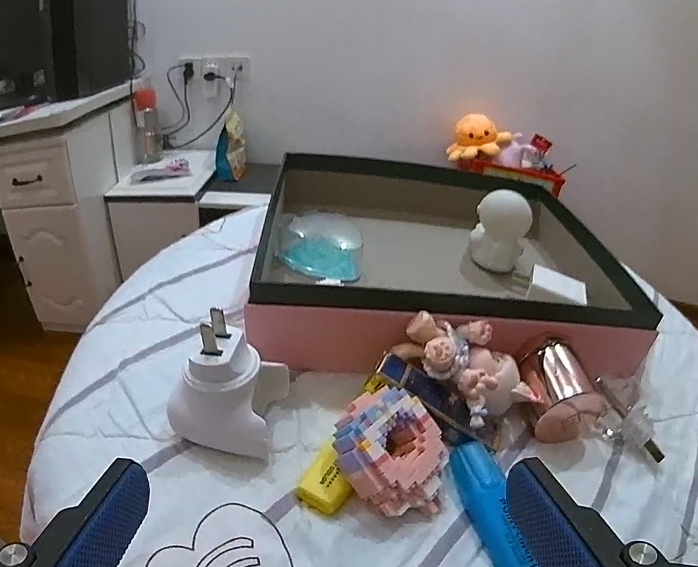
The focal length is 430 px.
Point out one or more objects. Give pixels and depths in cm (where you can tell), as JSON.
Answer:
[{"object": "monitor", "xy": [3, 41]}, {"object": "doll", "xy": [457, 366], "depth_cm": 21.8}, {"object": "white plug light", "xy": [221, 401], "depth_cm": 18.6}, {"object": "pink block ring", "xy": [391, 450]}, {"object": "rose-gold cup", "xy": [558, 394], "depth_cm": 21.5}, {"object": "blue highlighter", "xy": [506, 542], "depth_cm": 15.9}]

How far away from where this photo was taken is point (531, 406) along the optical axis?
22.9cm

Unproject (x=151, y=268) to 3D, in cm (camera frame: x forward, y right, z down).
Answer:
(33.0, -16.0, -1.5)

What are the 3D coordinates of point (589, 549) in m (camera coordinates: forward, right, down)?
(0.062, 0.048, 0.049)

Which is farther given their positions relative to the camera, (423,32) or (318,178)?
(423,32)

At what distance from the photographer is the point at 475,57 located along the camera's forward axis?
128.9 cm

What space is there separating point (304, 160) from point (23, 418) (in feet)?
3.69

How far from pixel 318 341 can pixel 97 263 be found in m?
1.17

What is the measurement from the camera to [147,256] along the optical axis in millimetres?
1269

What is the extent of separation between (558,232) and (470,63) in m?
1.15

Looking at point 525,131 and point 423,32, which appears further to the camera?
point 525,131

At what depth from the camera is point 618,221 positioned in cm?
158.8

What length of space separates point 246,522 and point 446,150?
138.3 cm

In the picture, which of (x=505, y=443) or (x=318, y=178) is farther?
(x=318, y=178)

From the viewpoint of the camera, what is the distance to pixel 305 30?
1.25 m

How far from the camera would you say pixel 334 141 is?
1.46 meters

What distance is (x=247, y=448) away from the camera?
0.626ft

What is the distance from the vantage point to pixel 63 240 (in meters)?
1.05
